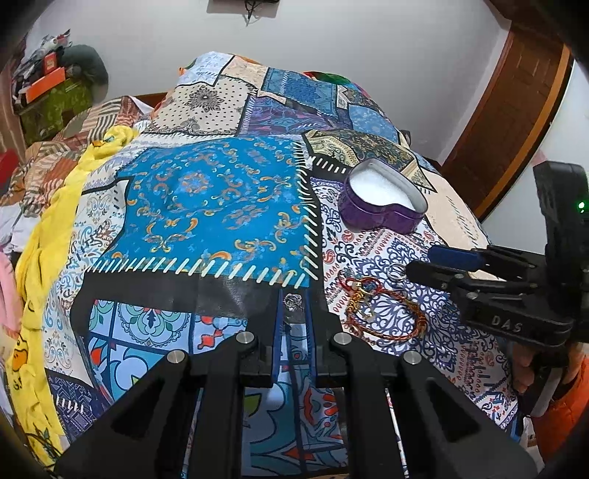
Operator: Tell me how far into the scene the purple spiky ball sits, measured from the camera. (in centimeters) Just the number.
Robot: No purple spiky ball in view
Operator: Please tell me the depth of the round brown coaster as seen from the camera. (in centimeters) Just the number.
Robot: Can't see any round brown coaster
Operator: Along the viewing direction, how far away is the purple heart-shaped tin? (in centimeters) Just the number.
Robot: 22
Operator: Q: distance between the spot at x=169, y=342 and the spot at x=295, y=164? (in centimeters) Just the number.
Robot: 23
